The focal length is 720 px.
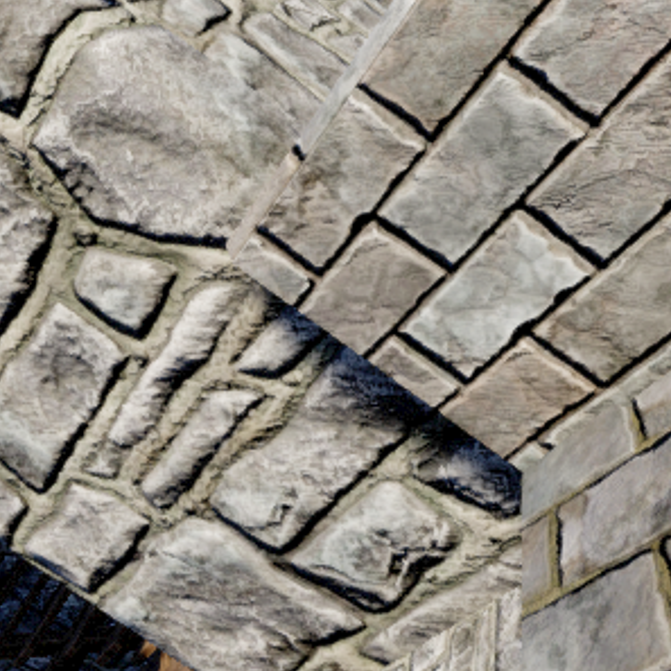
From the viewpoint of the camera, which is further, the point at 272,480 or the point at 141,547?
the point at 141,547

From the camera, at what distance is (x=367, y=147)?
5.45 ft

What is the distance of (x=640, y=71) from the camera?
57.6 inches

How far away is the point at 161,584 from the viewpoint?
3.10m

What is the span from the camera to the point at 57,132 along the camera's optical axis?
6.62ft

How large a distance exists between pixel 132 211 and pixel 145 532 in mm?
1441

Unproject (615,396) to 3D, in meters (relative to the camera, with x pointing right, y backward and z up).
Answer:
(0.69, -1.88, -0.15)

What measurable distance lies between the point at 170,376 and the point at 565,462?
4.17ft

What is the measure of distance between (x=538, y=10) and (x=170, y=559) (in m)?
2.46

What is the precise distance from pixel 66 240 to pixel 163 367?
1.74 ft

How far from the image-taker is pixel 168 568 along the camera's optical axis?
3.03 metres

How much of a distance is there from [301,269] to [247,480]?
105cm

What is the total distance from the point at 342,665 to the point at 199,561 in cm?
75

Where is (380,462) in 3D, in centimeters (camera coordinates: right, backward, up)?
(14, -243, -41)

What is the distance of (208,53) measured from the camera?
105 inches

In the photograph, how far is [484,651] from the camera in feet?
8.38

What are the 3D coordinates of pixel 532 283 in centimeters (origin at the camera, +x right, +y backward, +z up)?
(46, -176, 13)

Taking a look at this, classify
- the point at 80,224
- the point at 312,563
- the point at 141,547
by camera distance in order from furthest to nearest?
the point at 141,547
the point at 312,563
the point at 80,224

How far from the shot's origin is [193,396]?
8.09ft

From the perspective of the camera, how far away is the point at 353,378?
2270mm

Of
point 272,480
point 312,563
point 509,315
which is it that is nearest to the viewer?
point 509,315

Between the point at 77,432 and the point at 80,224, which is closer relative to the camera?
the point at 80,224
